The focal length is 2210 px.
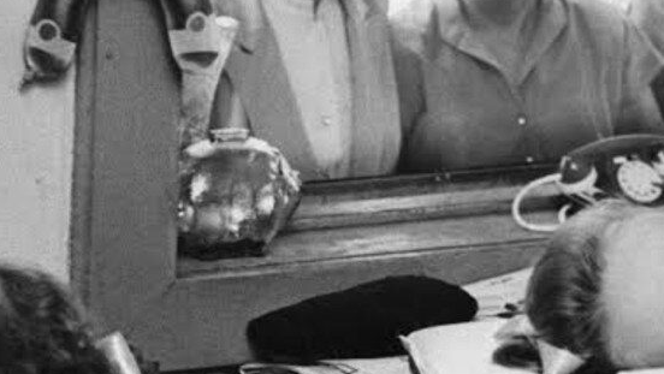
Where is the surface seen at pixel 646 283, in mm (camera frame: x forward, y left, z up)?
(2234, -320, -98)

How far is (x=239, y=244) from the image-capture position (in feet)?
8.97

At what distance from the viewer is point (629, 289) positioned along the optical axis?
2237mm

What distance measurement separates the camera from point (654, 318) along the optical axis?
2221 millimetres

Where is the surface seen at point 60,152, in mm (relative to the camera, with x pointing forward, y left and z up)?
(2642, 320, 41)

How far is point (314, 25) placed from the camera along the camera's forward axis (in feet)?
9.20

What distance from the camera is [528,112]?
118 inches

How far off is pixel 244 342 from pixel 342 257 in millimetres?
166

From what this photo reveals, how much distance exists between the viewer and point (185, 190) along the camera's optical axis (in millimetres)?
2708

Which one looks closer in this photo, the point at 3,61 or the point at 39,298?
the point at 39,298

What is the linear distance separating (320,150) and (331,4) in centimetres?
19

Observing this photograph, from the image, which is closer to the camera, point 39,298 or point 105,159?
point 39,298

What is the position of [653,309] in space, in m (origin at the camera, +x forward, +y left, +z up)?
(2.22, -0.33, -0.12)

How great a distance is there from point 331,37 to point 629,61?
0.49 meters

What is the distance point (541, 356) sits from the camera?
2.29 metres

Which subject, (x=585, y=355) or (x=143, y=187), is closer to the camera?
(x=585, y=355)

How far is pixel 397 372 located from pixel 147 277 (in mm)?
341

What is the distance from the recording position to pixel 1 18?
8.46 feet

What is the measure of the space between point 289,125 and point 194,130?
5.6 inches

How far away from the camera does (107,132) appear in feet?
8.65

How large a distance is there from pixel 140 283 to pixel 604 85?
2.49ft
